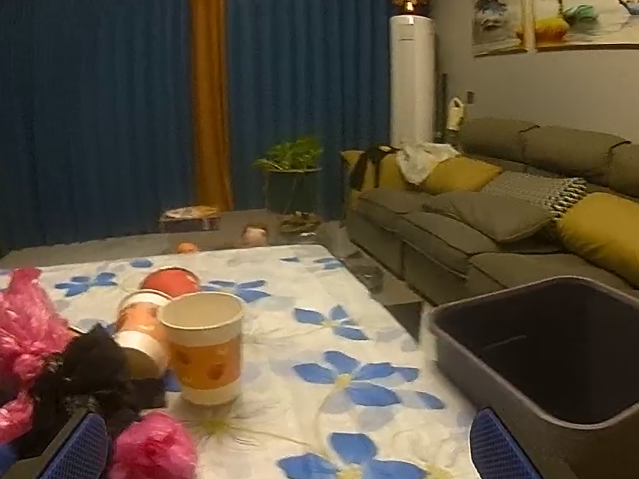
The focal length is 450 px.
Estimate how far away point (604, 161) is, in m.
1.59
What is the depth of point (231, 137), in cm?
321.3
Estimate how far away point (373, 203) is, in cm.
248.9
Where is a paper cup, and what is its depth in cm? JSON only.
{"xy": [207, 347], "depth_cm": 33.6}
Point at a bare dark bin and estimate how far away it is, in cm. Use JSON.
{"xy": [572, 357], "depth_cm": 44.2}
